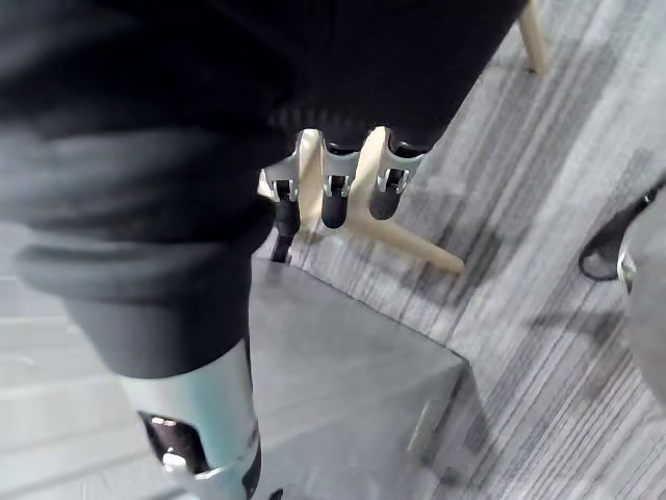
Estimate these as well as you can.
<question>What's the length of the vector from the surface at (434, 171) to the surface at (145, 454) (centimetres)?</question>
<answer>62.3 centimeters</answer>
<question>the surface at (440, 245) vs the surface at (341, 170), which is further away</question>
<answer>The surface at (440, 245)</answer>
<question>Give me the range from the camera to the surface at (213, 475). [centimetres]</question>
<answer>7.9 centimeters</answer>
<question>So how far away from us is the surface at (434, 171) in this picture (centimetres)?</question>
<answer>63.0 centimeters</answer>
